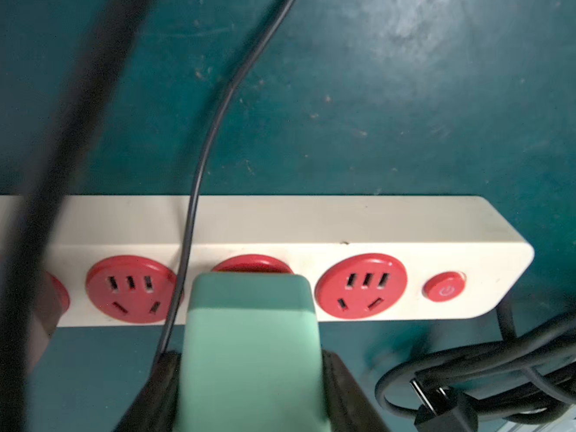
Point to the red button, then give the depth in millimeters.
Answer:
[444,287], 128 millimeters

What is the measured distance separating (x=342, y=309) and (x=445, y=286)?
4.1cm

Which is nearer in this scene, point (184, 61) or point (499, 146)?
point (184, 61)

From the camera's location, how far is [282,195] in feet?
0.409

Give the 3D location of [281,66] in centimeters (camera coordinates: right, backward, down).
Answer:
(-0.3, -9.5, -4.6)

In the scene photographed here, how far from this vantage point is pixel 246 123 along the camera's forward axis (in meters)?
0.103

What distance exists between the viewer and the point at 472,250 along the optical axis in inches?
4.73

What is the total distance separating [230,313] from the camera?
0.291ft

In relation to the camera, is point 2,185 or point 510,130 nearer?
point 2,185

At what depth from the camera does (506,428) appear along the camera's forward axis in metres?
0.350

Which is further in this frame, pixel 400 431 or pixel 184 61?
pixel 400 431

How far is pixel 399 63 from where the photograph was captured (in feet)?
0.331

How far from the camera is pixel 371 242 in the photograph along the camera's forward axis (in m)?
0.112

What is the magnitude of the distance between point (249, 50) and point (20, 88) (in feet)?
0.248

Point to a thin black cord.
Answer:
[200,167]

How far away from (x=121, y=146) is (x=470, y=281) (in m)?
0.146

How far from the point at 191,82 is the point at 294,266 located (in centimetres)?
7.0

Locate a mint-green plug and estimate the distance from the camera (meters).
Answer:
(248, 333), 0.086 meters

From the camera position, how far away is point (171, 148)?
0.104 meters

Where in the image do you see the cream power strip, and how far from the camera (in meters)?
(291, 226), 0.113 meters

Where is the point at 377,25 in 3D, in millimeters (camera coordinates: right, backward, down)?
(27, -93, -56)
